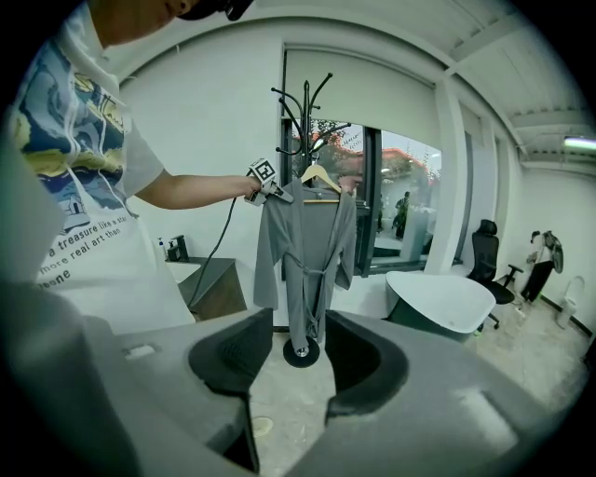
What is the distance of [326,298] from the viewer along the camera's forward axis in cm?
73.5

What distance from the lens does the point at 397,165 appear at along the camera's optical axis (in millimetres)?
1043

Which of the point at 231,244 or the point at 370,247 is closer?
the point at 231,244

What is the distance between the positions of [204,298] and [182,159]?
87.0 cm

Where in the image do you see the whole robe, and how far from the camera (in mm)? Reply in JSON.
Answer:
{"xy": [306, 247], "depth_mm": 638}

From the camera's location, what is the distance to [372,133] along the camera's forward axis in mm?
923

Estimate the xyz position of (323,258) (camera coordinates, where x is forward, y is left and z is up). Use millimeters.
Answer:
(693, -121, -104)

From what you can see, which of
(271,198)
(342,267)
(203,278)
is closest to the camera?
(271,198)

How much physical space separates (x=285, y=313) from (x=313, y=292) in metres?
0.514

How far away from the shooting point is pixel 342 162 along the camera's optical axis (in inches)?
40.82

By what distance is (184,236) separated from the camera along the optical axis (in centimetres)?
82.2

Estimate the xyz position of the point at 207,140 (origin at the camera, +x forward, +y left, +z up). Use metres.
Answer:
(0.676, 0.571, 0.604)

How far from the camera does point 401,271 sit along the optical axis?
1.327 metres

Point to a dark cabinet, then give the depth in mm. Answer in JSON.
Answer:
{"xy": [219, 284], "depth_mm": 662}

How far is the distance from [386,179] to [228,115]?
4.298ft

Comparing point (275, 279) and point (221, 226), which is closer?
point (275, 279)

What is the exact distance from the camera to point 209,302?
22.15 inches

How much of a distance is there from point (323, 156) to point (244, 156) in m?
0.613

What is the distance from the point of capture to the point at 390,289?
0.819 m
